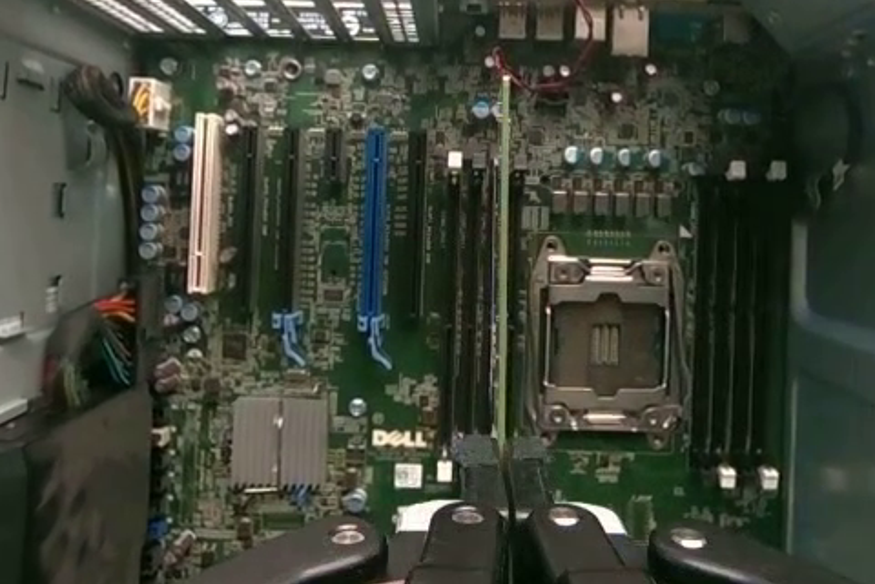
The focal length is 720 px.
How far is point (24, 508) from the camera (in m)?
0.234
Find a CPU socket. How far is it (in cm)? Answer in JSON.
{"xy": [606, 320], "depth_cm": 35.3}
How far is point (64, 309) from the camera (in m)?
0.300
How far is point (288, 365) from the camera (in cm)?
35.2
